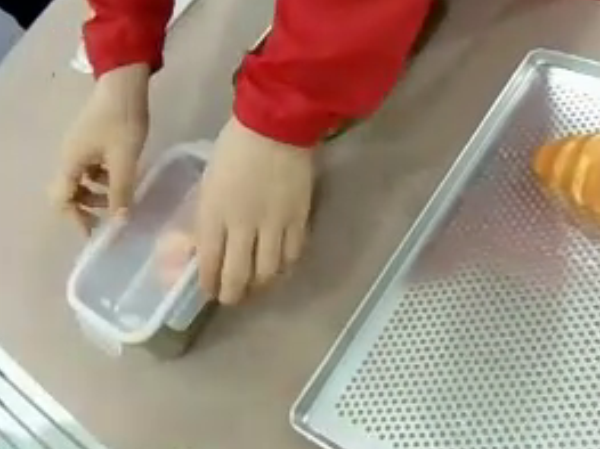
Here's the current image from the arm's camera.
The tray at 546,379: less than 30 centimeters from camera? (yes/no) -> no
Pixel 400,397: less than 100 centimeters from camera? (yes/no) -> yes
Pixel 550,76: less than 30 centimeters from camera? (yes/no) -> no
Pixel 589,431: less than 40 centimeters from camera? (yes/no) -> no
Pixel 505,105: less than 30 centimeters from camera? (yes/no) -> no
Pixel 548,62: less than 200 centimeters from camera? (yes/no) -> yes
